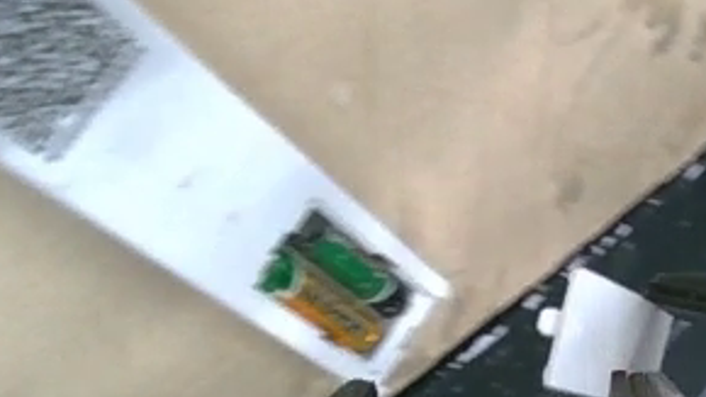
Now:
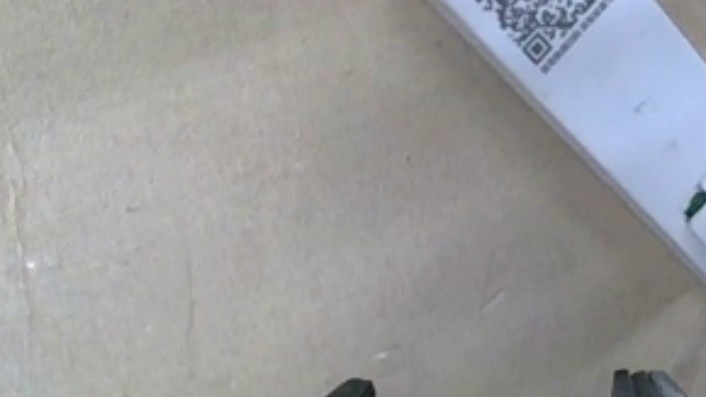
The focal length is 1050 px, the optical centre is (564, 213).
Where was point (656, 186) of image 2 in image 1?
[221, 266]
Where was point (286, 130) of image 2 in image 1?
out of view
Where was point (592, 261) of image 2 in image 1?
[150, 349]
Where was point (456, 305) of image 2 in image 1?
out of view
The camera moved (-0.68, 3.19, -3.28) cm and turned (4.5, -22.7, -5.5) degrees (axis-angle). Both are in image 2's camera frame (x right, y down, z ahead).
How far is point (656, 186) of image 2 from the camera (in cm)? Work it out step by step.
Match in image 1: (221, 266)
Lens distortion: small
With the camera's turn undone = (221, 266) rotated by (-4.5, 22.7, 5.5) degrees = (640, 333)
Shift in y = 333 - 186 = 147 px
Pixels from centre = 333 - 213 = 120 px
Depth = (focal length * move down - pixels from centre * move ahead) / shift = (1050 * 3.19 - 120 * (-3.28)) / 147 = (3349.5 - (-393.6)) / 147 = 3743.1 / 147 = 25.5 cm
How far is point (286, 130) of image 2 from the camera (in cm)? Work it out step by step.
Match in image 1: out of view, so can't triangulate
Depth by eye ~ 22.9 cm
